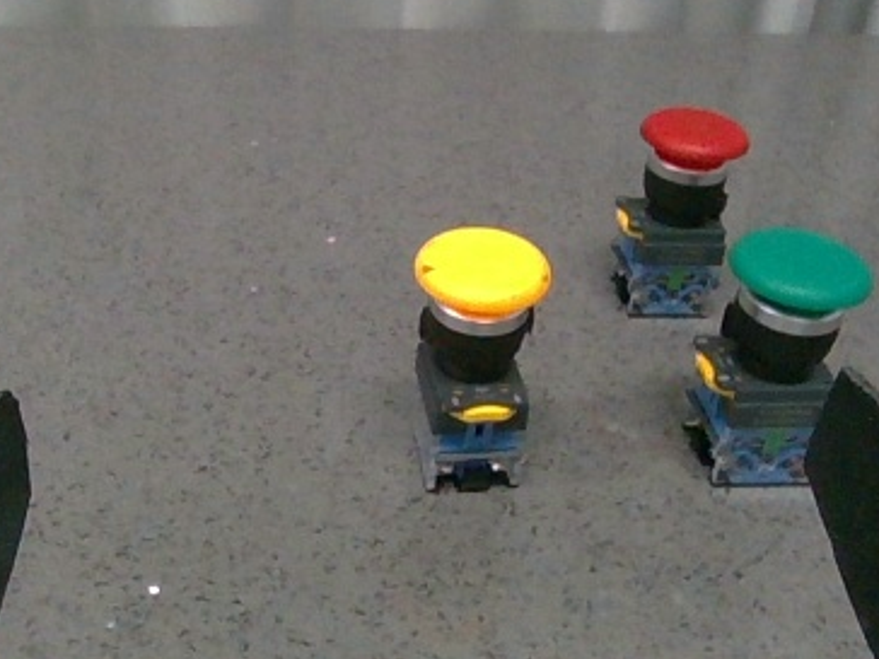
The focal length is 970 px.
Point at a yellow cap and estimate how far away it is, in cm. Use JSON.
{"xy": [479, 271], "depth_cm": 27.1}
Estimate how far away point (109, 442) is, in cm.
31.6
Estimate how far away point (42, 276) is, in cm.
40.2
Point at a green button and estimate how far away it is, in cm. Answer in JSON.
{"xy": [802, 271], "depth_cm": 27.3}
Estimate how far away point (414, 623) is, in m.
0.256
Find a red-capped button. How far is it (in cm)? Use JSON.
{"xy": [694, 138], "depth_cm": 34.8}
